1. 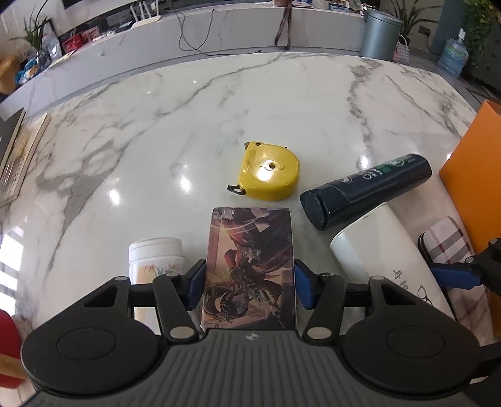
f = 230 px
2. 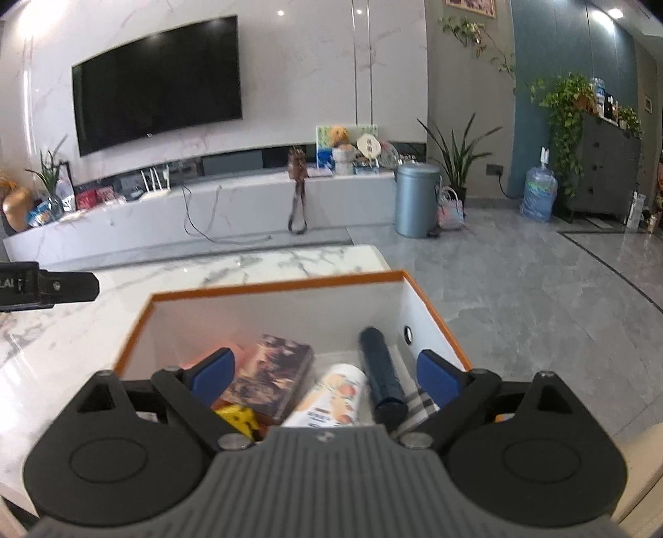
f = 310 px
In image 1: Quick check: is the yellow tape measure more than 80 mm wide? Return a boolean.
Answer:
false
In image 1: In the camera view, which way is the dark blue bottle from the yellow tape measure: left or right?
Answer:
right
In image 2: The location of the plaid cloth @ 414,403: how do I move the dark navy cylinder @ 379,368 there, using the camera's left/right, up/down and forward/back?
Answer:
right: 29 mm; down: 27 mm; back: 30 mm
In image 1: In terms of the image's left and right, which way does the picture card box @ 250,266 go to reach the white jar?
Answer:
left
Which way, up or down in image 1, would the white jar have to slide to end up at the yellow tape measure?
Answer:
up
